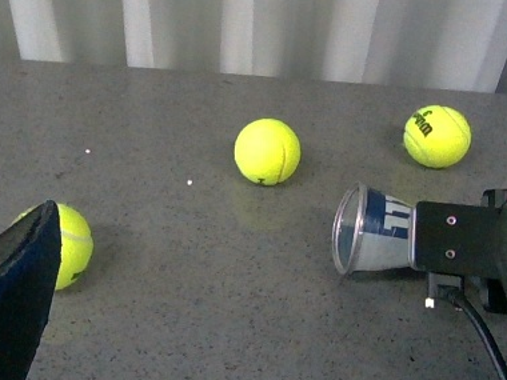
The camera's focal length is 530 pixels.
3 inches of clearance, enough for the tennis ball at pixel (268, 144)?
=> Yep
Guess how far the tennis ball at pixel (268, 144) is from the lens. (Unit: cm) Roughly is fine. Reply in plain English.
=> The depth of the tennis ball at pixel (268, 144) is 52 centimeters.
